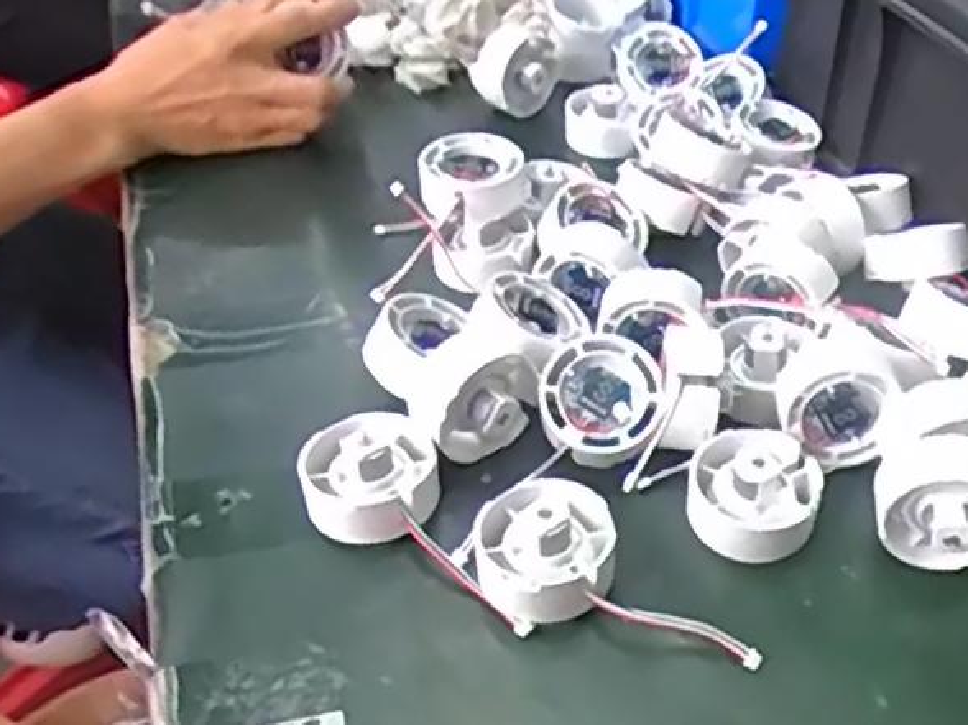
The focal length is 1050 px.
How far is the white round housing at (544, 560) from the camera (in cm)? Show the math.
Opposite edges: (544, 477), (544, 624)
Physical size ≈ 5.8 cm
Apparent size = 624 − 477 = 147 px
Depth = focal length × physical size / apparent size = 1050 × 5.8 / 147 = 41.4 cm
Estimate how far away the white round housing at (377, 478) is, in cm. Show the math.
Opposite edges: (297, 476), (439, 476)
Physical size ≈ 5.9 cm
Apparent size = 439 − 297 = 142 px
Depth = focal length × physical size / apparent size = 1050 × 5.9 / 142 = 43.6 cm
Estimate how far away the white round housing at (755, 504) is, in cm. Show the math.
Opposite edges: (685, 497), (822, 497)
Physical size ≈ 5.8 cm
Apparent size = 822 − 685 = 137 px
Depth = focal length × physical size / apparent size = 1050 × 5.8 / 137 = 44.5 cm
